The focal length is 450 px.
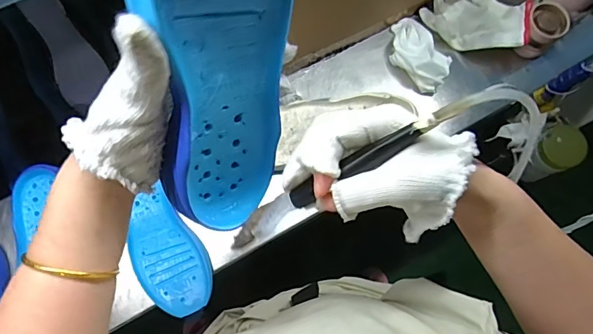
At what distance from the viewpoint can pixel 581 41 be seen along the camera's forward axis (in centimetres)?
79.4

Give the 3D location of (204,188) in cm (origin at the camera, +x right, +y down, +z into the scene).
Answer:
(-6.8, 1.6, 33.8)

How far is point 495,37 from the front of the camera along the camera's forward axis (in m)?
0.723

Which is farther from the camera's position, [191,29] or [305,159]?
[305,159]

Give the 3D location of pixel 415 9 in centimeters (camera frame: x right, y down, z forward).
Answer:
(20.1, -26.6, 76.6)

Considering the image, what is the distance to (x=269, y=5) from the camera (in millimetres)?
284

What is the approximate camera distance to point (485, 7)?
0.797 metres

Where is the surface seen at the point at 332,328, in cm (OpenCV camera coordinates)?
(2.4, 10.7, 29.3)

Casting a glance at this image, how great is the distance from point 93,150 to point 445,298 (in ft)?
0.845

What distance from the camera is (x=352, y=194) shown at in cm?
28.7

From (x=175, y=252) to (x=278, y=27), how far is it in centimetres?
42.6

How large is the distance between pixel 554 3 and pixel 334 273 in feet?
3.106

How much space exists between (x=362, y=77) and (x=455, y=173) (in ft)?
1.614

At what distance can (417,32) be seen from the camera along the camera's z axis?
0.746 metres

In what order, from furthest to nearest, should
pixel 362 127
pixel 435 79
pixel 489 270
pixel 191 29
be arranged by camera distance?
1. pixel 435 79
2. pixel 489 270
3. pixel 362 127
4. pixel 191 29

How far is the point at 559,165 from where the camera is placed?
0.791 m

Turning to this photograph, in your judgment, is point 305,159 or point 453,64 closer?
point 305,159

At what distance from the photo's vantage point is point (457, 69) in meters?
0.763

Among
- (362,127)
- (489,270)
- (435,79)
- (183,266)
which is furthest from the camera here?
(435,79)

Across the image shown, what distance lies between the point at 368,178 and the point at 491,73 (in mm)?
596

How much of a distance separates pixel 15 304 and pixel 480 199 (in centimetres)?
30.3

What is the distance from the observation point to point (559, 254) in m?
0.315

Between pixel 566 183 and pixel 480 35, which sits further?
pixel 566 183
